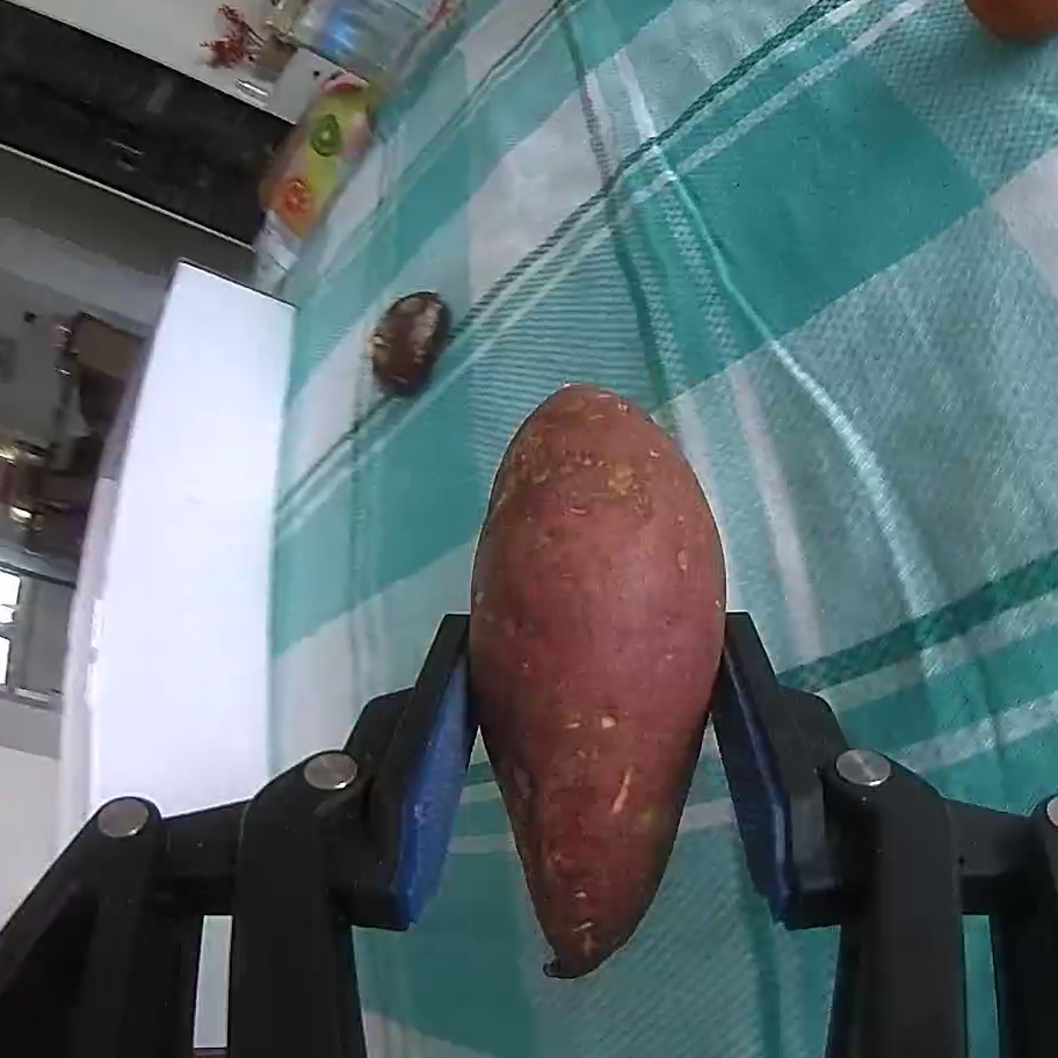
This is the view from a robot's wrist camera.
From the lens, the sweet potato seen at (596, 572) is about 96 mm away.
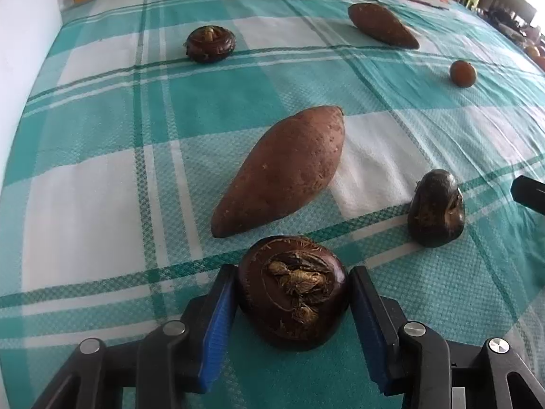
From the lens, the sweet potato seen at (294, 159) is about 128 mm away.
